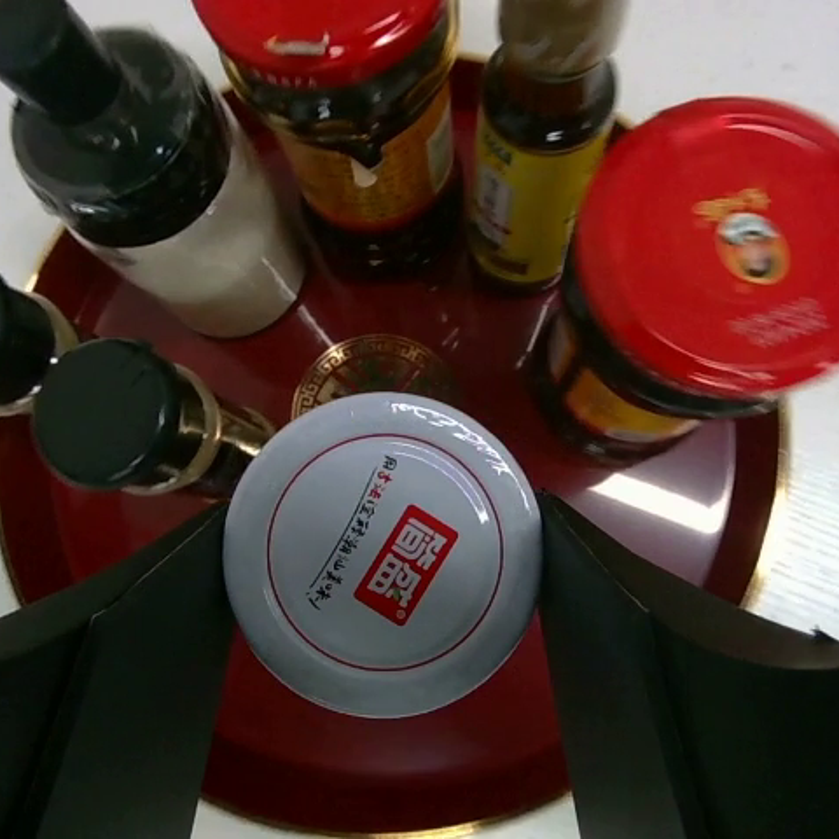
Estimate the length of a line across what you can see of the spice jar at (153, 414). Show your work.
Actual size ≈ 3.7 cm
Edges: (110, 490), (180, 367)
Size in the image = sqrt((180 - 110)^2 + (490 - 367)^2) = 142 px
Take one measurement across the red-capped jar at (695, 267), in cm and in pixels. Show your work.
Actual size ≈ 6.3 cm
Edges: (618, 141), (775, 397)
Size in the image = sqrt((775 - 618)^2 + (397 - 141)^2) = 300 px
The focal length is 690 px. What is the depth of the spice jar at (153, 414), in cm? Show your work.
Distance from the camera = focal length * actual size / size in the image = 690 * 3.7 / 142 = 18.0 cm
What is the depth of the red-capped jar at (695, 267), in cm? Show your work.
Distance from the camera = focal length * actual size / size in the image = 690 * 6.3 / 300 = 14.5 cm
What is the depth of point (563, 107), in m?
0.174
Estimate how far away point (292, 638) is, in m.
0.127
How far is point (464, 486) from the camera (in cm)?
13.0
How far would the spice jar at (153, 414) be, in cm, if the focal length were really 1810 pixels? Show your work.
Distance from the camera = focal length * actual size / size in the image = 1810 * 3.7 / 142 = 47.2 cm
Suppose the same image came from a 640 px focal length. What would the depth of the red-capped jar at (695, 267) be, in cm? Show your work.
Distance from the camera = focal length * actual size / size in the image = 640 * 6.3 / 300 = 13.4 cm
